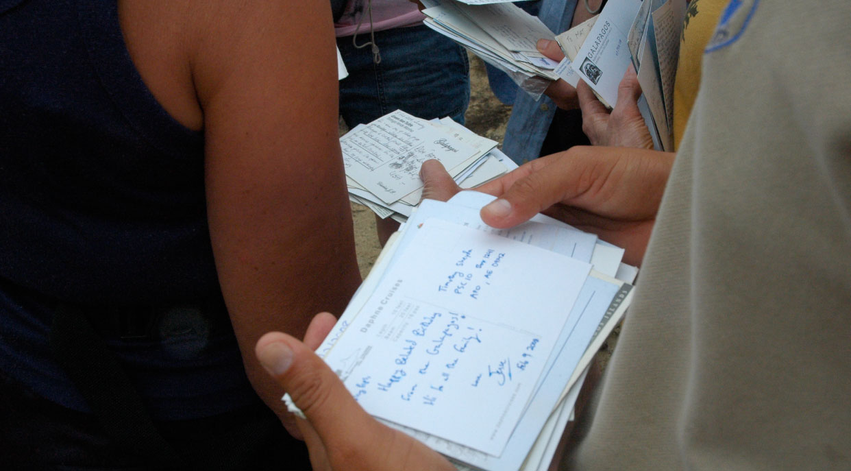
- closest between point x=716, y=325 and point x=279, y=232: Point x=716, y=325.
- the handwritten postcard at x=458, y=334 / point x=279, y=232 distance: 12.6 cm.
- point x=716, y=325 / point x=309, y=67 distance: 25.7 cm.
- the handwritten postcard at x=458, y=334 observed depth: 38.3 cm.
